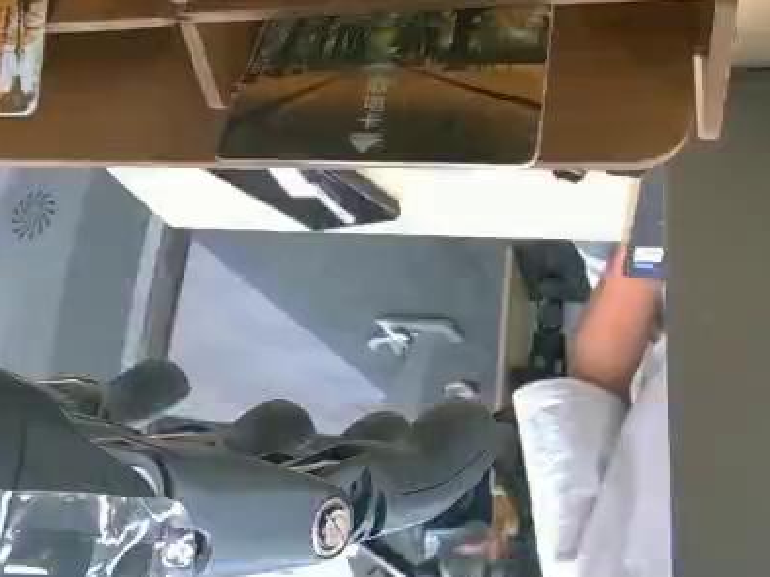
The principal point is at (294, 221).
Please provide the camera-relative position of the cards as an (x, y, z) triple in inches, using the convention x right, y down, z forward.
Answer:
(0.6, -0.9, 5.6)
